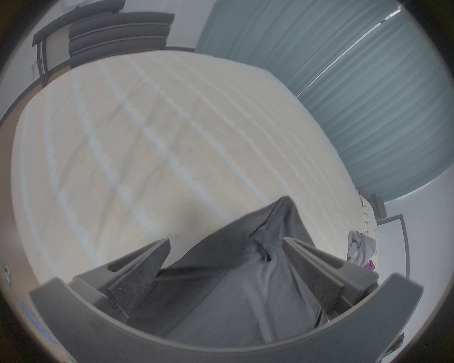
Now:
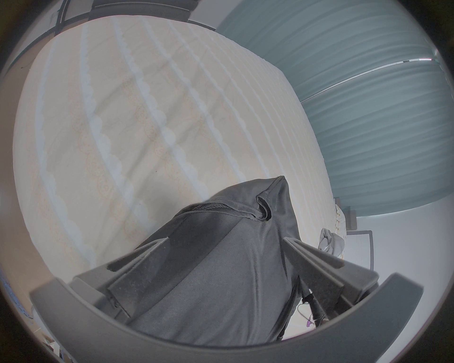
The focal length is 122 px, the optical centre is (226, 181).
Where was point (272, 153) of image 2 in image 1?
[268, 171]
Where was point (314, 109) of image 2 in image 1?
[314, 99]
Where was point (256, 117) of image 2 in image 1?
[240, 131]
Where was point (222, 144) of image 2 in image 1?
[193, 185]
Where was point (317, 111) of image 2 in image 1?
[318, 100]
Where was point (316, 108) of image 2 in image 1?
[315, 97]
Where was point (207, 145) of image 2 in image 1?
[172, 192]
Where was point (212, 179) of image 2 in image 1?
[183, 233]
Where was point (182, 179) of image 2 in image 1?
[146, 241]
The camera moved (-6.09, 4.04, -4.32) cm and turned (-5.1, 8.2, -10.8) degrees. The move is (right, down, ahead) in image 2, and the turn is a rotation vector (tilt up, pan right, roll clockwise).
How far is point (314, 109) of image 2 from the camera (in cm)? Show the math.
In image 1: (314, 99)
Lens distortion: too large to triangulate
Estimated depth ≈ 103.5 cm
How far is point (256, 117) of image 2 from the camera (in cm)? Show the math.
In image 1: (240, 131)
Lens distortion: too large to triangulate
Estimated depth ≈ 28.4 cm
